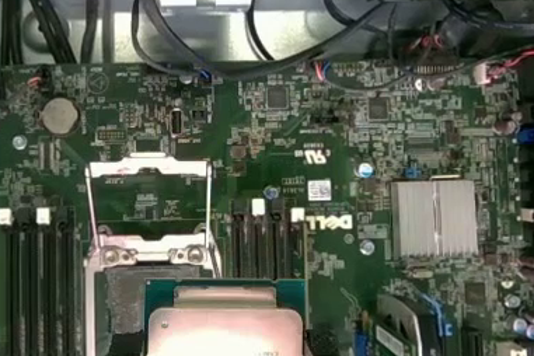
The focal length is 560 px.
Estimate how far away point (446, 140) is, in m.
0.319
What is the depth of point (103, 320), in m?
0.305
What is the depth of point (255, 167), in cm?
31.5
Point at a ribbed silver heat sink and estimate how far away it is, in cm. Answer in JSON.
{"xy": [433, 219], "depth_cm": 30.5}
